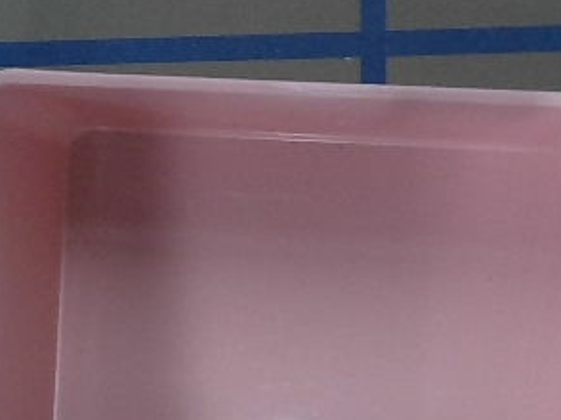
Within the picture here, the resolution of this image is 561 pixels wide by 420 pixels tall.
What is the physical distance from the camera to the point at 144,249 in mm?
349

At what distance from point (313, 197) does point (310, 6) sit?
0.076 m

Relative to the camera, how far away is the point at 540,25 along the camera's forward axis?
0.355 m

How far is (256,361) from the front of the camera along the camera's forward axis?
0.353 m

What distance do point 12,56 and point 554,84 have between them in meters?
0.215

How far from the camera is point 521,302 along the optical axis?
0.356m

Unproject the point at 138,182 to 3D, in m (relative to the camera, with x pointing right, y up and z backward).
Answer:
(-0.057, 0.011, -0.348)

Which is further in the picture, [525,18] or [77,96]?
[525,18]

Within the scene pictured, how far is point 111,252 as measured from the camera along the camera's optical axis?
13.74 inches

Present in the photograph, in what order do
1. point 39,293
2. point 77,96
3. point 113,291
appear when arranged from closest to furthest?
1. point 77,96
2. point 39,293
3. point 113,291

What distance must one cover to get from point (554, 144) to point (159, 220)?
15.1cm

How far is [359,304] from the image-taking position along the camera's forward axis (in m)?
0.354

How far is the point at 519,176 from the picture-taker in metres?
0.353

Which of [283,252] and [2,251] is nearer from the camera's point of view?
[2,251]

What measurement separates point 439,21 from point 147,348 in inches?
6.80

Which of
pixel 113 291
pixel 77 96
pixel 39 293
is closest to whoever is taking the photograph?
pixel 77 96

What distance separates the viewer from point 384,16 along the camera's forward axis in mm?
353

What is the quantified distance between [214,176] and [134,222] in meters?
0.037

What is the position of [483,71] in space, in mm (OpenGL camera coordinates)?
(78, 54, -356)

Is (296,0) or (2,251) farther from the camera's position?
(296,0)

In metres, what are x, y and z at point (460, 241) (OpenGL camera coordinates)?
(0.069, -0.012, -0.354)

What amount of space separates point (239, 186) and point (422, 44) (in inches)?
3.56

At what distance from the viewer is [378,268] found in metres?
0.353
